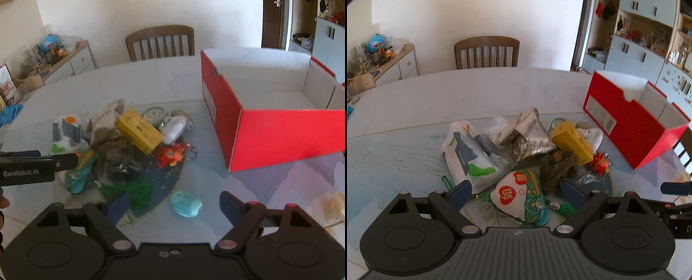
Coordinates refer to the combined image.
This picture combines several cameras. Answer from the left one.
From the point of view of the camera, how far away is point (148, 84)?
45.5 cm

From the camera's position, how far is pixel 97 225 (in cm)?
6.6

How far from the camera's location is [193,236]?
0.186m

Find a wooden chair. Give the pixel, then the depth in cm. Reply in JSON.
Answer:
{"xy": [161, 31], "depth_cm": 101.0}

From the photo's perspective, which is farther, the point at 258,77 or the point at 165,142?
the point at 258,77

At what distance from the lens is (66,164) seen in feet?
0.570

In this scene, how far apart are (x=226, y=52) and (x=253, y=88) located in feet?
0.360

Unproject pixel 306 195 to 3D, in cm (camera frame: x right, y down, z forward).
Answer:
(19.2, 7.6, 19.1)

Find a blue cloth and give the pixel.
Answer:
(8, 113)

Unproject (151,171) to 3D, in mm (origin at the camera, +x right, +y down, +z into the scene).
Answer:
(-32, 46, 260)

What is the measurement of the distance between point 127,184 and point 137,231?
0.072 m

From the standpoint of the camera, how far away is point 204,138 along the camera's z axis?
295 millimetres

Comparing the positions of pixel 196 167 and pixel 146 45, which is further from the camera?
pixel 146 45

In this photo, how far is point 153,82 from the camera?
0.463 metres

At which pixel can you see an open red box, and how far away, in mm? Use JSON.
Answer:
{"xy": [286, 137], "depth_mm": 191}

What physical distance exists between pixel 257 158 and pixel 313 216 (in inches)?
4.75

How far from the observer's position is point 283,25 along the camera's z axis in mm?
1991

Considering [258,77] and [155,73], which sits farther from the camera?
[155,73]

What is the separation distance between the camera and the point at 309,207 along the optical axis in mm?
179

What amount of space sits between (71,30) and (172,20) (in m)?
0.758
